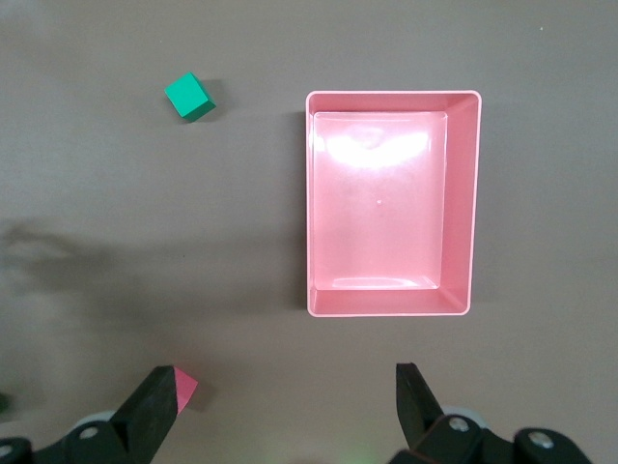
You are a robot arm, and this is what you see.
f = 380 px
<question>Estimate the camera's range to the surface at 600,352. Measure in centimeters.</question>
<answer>around 66.8 cm</answer>
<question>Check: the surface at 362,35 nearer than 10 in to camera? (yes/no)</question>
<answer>no</answer>
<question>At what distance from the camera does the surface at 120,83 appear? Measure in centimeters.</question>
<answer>around 59.8 cm</answer>
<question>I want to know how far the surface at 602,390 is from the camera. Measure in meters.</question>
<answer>around 0.680 m</answer>
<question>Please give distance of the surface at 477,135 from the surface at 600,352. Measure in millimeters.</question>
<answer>around 477 mm</answer>
